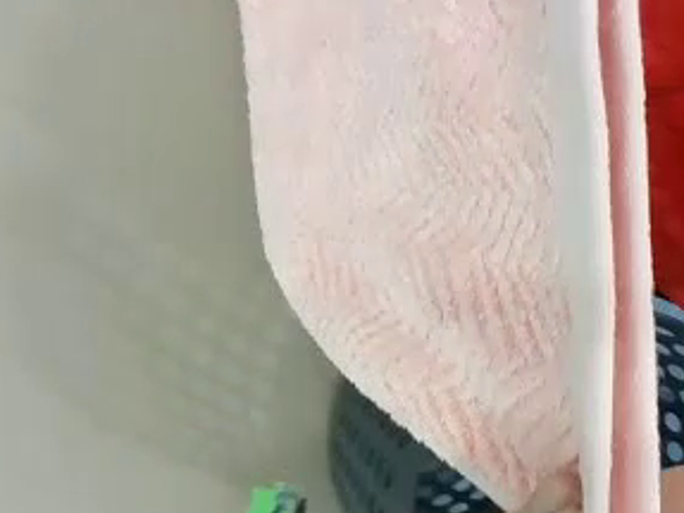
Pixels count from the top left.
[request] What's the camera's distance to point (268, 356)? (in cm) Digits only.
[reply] 58.7
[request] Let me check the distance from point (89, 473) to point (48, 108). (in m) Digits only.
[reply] 0.240
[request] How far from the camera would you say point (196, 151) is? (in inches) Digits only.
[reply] 22.0
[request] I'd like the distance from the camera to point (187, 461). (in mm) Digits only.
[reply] 577
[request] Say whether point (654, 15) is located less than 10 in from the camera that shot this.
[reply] no
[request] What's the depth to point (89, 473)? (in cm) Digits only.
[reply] 55.7
